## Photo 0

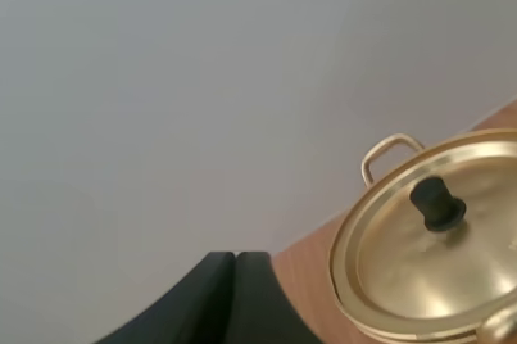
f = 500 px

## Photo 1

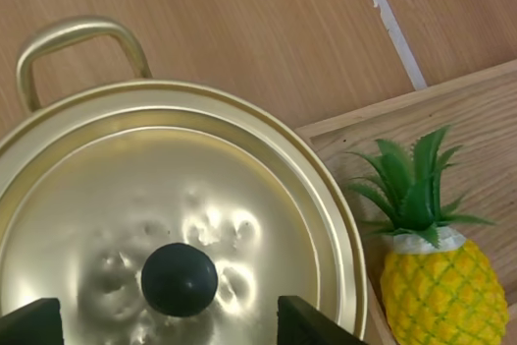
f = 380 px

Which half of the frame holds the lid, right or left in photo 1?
left
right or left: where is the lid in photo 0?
right
